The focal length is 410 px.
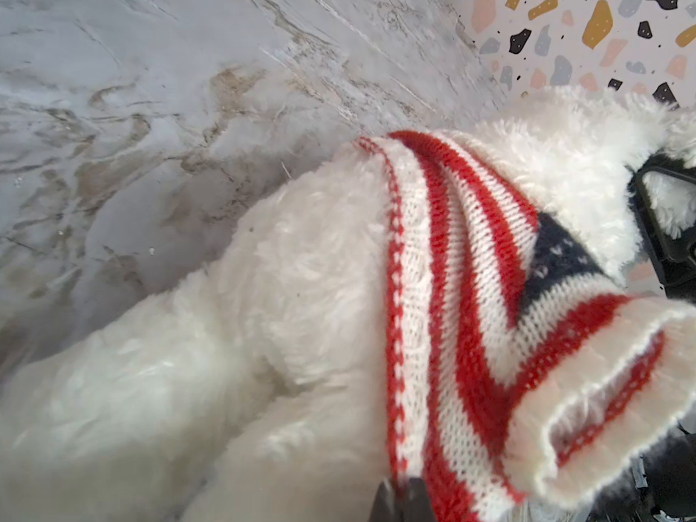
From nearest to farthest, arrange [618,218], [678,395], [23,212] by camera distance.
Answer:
1. [678,395]
2. [618,218]
3. [23,212]

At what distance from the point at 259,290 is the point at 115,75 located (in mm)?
209

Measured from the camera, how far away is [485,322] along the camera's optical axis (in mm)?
104

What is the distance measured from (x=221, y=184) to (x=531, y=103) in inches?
7.21

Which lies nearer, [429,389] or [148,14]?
[429,389]

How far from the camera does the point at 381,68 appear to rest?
450 mm

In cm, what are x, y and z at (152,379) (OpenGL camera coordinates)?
(-5.2, -3.1, -11.9)

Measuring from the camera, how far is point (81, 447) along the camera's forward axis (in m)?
0.11

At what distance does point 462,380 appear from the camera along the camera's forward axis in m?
0.10

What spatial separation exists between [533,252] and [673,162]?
0.10 m

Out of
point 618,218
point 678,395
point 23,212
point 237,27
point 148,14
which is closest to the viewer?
point 678,395

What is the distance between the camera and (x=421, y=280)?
0.11 metres

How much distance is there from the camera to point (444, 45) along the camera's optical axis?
594mm

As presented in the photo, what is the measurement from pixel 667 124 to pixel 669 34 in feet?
1.92

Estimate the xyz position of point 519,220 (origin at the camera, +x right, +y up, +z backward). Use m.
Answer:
(0.052, 0.011, -0.118)

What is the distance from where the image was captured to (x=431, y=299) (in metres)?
0.11

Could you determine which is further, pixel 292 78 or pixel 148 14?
pixel 292 78

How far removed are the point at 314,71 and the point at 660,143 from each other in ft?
0.96

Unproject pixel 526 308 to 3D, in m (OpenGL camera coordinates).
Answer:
(0.048, -0.012, -0.104)

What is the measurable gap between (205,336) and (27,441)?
0.153 feet

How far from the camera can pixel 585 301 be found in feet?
0.32

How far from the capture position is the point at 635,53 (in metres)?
0.58

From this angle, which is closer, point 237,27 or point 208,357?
point 208,357
